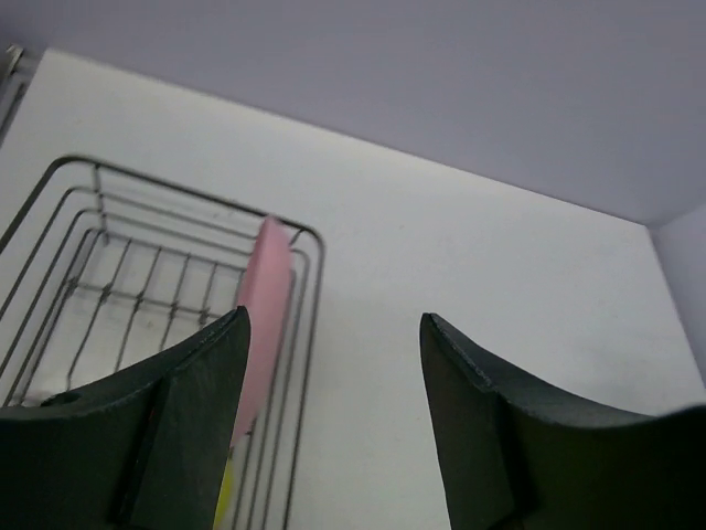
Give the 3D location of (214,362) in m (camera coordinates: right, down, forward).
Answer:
(-0.036, 0.025, 0.112)

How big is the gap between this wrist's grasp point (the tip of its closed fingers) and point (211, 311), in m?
0.362

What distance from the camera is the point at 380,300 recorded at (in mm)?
572

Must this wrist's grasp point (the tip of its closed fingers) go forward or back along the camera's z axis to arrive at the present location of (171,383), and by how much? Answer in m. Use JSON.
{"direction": "back", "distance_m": 0.063}

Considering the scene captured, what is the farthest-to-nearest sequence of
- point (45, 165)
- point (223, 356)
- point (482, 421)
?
point (45, 165) > point (223, 356) > point (482, 421)

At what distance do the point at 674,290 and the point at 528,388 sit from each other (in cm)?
101.9

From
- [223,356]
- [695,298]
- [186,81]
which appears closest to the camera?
[223,356]

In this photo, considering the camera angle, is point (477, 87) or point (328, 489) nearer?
point (328, 489)

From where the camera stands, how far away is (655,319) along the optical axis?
79.5 cm

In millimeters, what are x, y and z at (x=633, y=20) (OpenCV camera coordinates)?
(327, -287, 495)

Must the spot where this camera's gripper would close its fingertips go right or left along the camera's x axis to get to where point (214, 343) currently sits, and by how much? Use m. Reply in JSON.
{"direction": "left", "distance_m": 0.030}

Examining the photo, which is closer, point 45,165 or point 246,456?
point 246,456

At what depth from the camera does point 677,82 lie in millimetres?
576

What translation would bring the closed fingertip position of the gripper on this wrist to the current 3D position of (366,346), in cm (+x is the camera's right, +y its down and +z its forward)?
(2.5, 7.9, 38.7)

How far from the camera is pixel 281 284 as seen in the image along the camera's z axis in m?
0.304

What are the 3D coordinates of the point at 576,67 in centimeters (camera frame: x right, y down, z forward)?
(29.2, -25.9, 55.5)

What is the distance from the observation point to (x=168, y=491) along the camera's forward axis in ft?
0.282

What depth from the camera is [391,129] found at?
65.5 cm

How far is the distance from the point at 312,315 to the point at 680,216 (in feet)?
2.725

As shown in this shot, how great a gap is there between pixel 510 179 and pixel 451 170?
11.5cm

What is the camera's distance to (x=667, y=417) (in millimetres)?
39

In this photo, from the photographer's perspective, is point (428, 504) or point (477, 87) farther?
point (477, 87)

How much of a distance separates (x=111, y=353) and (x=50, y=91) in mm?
330

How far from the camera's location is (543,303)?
0.693 m

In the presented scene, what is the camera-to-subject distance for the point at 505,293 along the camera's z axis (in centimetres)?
66.9

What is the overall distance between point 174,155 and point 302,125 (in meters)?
0.196

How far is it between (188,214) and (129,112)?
0.518 ft
